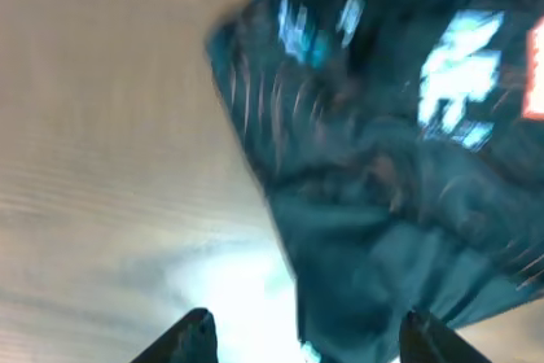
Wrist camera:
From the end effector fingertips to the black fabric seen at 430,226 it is 23 cm.
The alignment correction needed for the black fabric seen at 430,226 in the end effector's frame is 9 cm right and 9 cm down.
